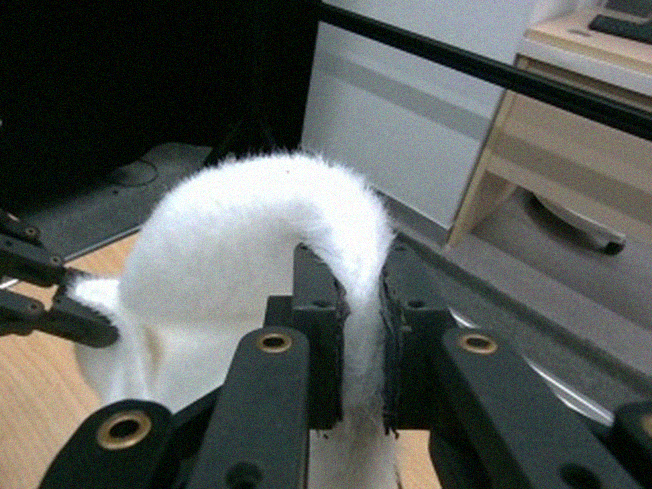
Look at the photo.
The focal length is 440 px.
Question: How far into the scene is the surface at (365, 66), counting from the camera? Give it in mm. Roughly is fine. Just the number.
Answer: 1490

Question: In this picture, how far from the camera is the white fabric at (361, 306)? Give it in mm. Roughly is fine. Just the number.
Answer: 92

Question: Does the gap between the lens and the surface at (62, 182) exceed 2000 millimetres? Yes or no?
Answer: no

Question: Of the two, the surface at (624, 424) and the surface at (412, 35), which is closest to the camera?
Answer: surface at (624, 424)

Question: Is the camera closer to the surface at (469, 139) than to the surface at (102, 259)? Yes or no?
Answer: no

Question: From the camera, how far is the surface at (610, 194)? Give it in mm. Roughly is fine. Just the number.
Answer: 1191

